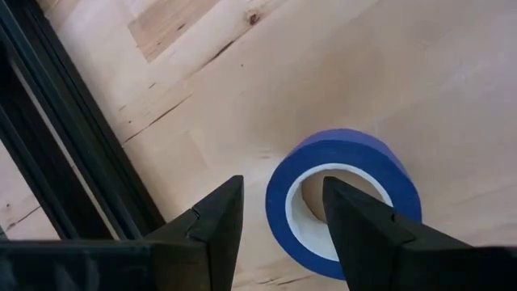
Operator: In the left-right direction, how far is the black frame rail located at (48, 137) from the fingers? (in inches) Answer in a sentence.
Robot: The horizontal offset in the image from the tool tip to the black frame rail located at (48, 137) is 5.7 inches to the left.
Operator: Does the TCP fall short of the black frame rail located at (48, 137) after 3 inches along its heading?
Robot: No.
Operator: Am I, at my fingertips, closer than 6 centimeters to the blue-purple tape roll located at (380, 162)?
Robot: Yes.
